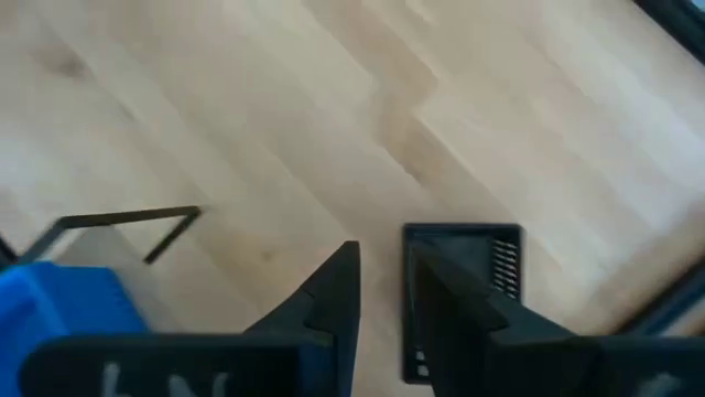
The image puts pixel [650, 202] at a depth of 38.6 cm.
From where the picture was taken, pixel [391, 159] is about 40.7 cm away.
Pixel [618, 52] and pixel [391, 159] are 27.3 cm apart.
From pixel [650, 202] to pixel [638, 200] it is 1.3 cm.
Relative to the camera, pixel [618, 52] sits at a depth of 38.8 cm.
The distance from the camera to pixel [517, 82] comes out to 39.6 cm.
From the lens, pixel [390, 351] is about 40.6 cm away.
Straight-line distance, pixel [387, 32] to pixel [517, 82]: 15.5 cm.
